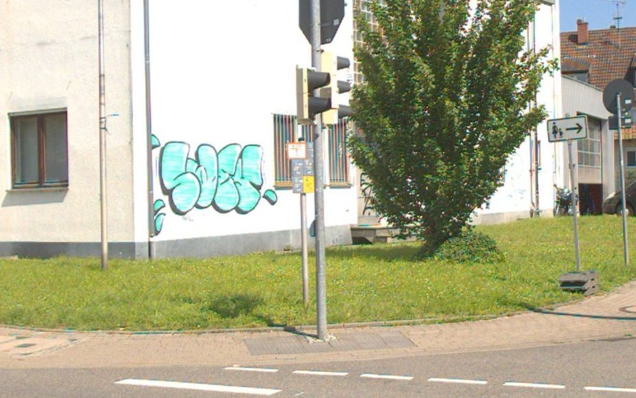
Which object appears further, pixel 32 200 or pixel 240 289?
pixel 32 200

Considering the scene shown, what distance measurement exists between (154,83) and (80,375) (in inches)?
450

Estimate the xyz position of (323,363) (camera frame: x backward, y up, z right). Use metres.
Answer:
(-11.11, -1.57, 0.05)

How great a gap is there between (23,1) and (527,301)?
42.6 ft

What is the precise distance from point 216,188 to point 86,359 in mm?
11128

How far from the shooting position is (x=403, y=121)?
19259 mm

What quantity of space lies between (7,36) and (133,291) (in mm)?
9091

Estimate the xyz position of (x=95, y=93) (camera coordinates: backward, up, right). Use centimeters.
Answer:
(-2141, 191, -421)

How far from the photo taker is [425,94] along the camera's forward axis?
61.4 ft

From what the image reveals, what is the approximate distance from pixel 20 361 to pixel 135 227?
914 centimetres

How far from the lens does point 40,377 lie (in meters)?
10.8

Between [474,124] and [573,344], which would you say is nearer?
[573,344]

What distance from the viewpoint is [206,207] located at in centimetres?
2272

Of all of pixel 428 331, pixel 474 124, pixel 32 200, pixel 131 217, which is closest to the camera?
pixel 428 331

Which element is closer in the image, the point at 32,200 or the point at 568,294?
the point at 568,294

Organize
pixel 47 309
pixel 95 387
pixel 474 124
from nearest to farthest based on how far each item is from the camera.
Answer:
1. pixel 95 387
2. pixel 47 309
3. pixel 474 124

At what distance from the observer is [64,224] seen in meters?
21.9

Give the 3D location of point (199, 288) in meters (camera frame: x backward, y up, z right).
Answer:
(-15.95, -1.21, -1.67)

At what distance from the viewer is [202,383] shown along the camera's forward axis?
10.0m

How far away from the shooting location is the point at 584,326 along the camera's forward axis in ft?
43.3

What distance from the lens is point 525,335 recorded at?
12.6 m

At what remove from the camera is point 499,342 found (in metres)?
12.2

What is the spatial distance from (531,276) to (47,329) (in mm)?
7331
